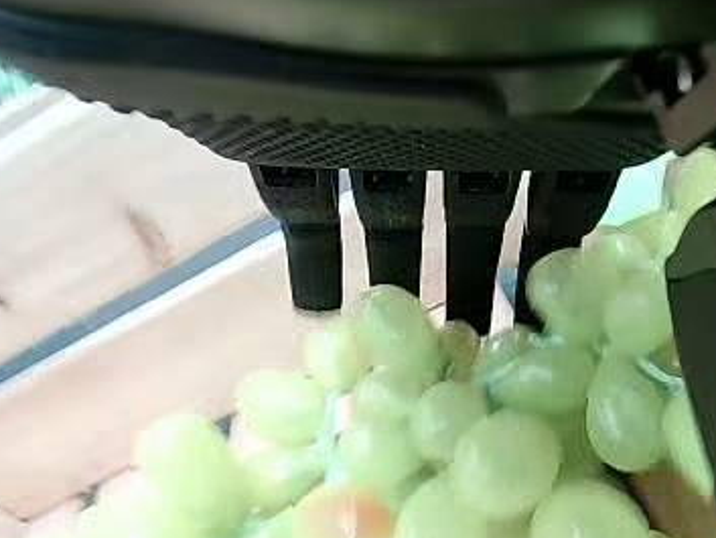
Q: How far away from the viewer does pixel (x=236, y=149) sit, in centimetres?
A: Approximately 8.5 centimetres.
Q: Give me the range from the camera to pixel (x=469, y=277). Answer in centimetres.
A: Pixel (x=469, y=277) sits about 14.4 centimetres away.
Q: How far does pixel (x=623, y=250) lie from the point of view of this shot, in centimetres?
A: Its depth is about 13.4 centimetres.
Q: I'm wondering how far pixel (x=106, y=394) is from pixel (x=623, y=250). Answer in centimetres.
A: roughly 23.3 centimetres
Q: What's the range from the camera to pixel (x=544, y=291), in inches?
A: Roughly 5.4 inches from the viewpoint.
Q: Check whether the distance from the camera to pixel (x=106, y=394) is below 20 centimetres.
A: No
